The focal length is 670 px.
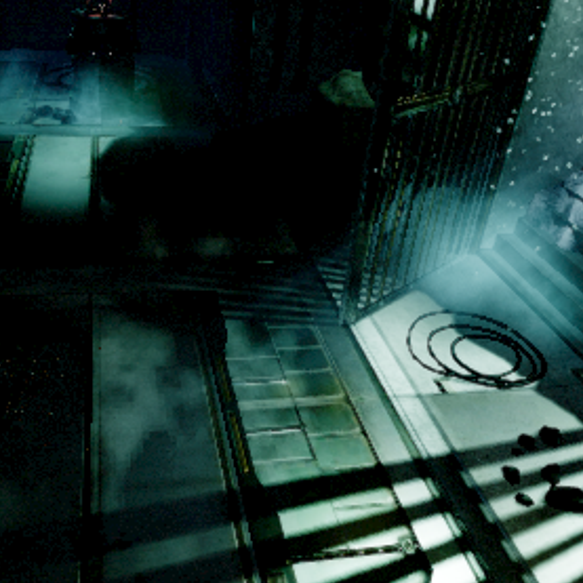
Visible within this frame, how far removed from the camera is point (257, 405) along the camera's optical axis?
154 inches

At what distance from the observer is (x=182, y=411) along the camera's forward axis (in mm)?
3767

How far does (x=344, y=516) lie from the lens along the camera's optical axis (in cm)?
325

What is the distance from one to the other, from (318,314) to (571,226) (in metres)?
2.23

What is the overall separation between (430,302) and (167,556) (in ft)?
9.87

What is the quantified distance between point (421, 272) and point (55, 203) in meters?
3.30

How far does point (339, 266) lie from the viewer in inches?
219

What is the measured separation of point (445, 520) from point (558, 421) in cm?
121

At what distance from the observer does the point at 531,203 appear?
19.3 feet

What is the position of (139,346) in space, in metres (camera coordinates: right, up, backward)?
(-0.98, -0.37, -4.27)

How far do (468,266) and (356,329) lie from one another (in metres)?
1.56

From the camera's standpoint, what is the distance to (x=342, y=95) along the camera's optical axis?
684 cm

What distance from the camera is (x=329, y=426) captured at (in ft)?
12.5

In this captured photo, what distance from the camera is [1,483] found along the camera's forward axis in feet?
10.4

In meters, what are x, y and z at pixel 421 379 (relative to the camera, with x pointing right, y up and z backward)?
(0.82, -0.58, -4.31)

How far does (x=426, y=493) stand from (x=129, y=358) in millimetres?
1941

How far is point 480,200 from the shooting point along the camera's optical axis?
561 cm

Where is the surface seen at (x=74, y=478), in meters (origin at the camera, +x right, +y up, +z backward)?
(-1.08, -0.94, -3.24)
